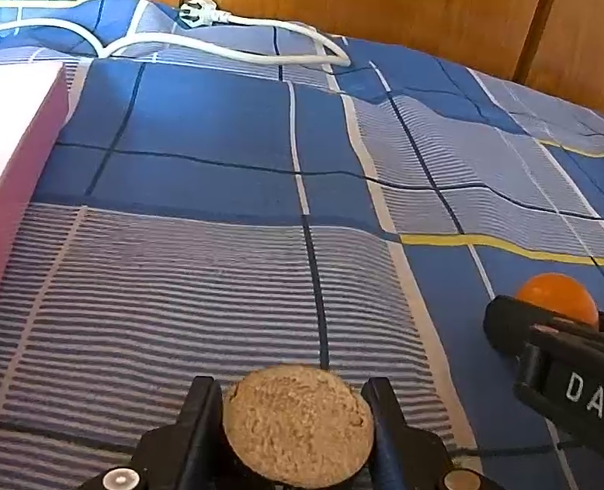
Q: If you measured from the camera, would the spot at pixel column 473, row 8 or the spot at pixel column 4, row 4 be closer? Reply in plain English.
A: The spot at pixel column 4, row 4, by the look of it.
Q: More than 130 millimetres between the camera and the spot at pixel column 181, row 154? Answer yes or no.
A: Yes.
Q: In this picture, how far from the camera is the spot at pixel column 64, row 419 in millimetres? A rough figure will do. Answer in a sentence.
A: I'd say 110 millimetres.
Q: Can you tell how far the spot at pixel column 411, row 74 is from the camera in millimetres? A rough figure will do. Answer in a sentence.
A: The depth is 401 millimetres.
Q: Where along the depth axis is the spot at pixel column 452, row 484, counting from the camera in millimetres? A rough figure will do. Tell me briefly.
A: 74 millimetres from the camera.
